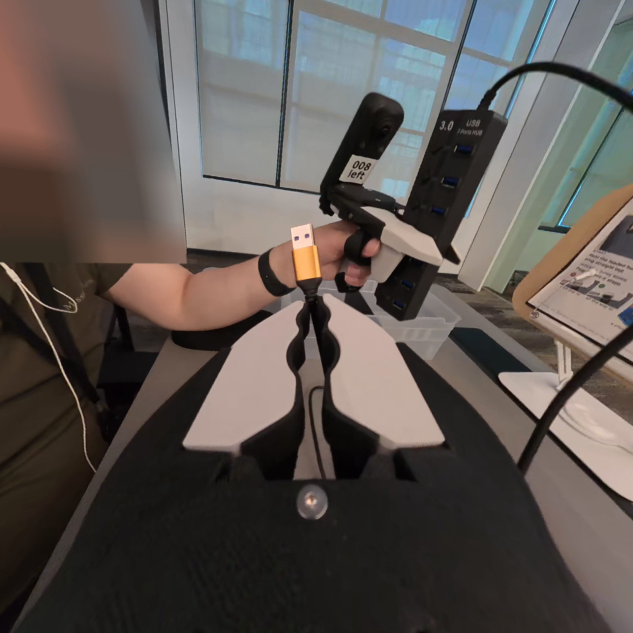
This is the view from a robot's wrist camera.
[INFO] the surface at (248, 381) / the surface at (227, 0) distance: 3.15 m
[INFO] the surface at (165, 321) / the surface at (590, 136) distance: 4.67 m
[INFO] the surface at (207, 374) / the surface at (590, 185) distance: 5.00 m
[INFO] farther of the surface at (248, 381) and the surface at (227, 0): The surface at (227, 0)
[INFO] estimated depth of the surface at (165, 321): 0.43 m
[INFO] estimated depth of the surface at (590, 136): 2.99 m
